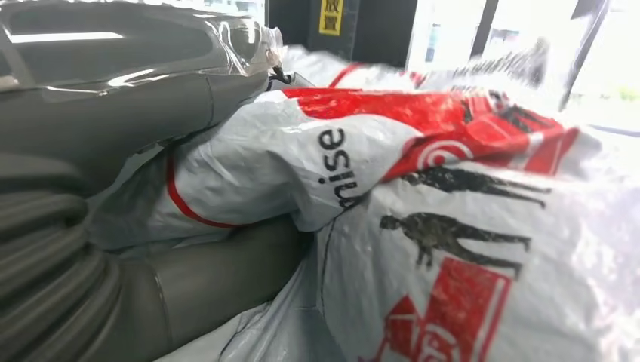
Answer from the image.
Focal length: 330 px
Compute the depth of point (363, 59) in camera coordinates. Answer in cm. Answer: 35.0
